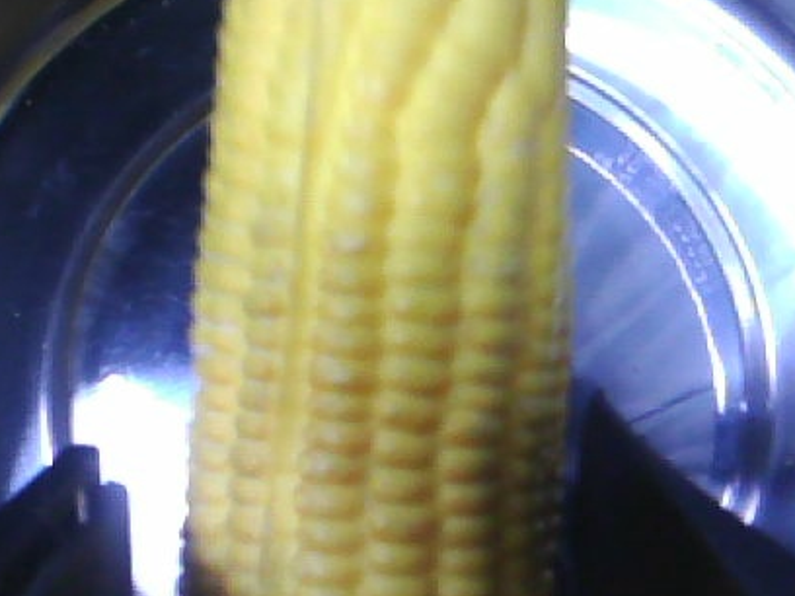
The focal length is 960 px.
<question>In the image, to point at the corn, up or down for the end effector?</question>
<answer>up</answer>
